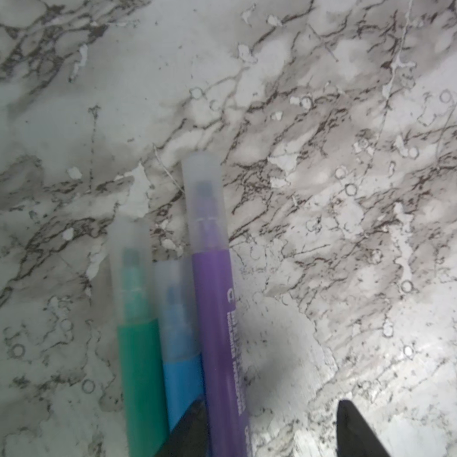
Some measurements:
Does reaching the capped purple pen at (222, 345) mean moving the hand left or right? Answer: left
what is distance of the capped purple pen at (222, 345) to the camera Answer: roughly 4.3 inches
